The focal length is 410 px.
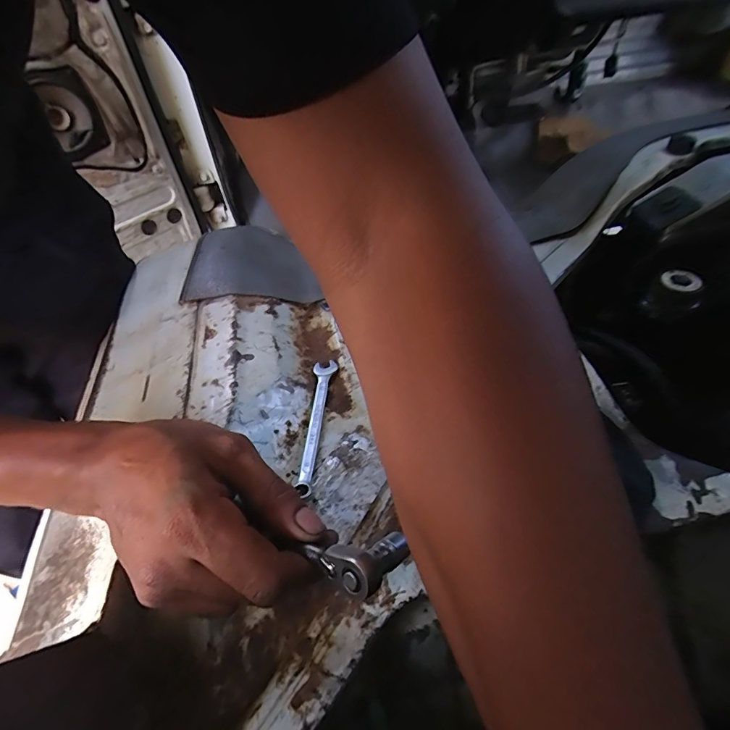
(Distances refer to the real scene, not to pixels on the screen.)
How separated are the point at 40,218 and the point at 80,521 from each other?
28.1 centimetres

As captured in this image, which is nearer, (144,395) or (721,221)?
(144,395)

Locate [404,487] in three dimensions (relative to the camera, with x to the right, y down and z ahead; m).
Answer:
(0.014, 0.042, 0.142)

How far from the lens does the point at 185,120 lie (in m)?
0.858

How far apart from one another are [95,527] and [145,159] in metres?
0.806

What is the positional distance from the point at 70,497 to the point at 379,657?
203 millimetres

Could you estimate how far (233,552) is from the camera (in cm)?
17.8

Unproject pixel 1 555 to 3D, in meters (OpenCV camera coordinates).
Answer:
(-0.429, 0.225, 0.484)

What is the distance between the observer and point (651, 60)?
111.7 cm

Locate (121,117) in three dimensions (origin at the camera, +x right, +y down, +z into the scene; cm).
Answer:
(-45.4, -46.1, 76.5)

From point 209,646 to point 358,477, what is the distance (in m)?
0.134

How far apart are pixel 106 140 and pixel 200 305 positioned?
0.592 metres

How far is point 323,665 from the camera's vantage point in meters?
0.221

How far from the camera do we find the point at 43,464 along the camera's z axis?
22.2 cm

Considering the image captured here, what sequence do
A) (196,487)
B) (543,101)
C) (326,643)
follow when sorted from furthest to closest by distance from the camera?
(543,101)
(326,643)
(196,487)

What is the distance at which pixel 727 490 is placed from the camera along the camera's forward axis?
10.68 inches

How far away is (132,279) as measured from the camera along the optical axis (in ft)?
1.600

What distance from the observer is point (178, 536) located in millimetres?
175

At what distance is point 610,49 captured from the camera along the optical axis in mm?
1120

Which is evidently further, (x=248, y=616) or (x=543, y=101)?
(x=543, y=101)

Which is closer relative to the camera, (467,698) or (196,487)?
(196,487)

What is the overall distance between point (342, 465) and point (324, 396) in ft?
0.220

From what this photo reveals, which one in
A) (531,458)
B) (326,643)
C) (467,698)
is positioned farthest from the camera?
(467,698)
